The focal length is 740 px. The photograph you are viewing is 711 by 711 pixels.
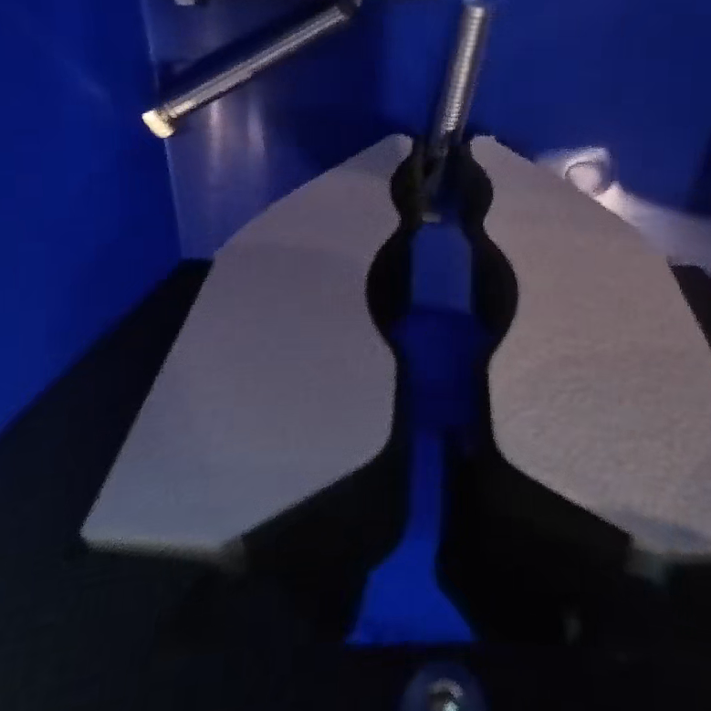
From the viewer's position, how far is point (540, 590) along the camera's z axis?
0.079m

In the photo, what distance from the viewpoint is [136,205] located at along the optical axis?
149mm

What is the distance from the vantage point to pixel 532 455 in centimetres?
7.3

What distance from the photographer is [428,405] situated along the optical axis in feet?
0.645

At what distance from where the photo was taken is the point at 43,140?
11.6 centimetres

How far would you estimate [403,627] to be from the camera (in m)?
0.182

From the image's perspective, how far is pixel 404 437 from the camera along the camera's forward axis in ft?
0.258

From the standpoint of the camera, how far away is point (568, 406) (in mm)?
77

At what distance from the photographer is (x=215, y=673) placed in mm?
59
